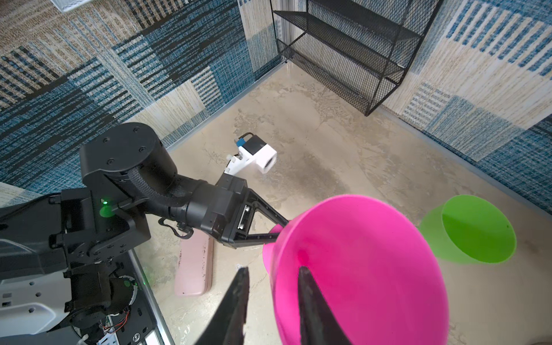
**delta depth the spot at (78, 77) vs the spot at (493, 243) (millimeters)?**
The spot at (78, 77) sits 145 mm further back.

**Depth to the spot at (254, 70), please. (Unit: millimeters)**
Depth: 697 mm.

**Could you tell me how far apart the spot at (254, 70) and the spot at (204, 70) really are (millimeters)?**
Best guess: 193 mm.

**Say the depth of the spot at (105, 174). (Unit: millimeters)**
Around 178 mm.

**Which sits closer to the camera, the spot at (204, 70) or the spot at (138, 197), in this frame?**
That would be the spot at (138, 197).

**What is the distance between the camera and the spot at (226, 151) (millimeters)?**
It's 560 mm away.

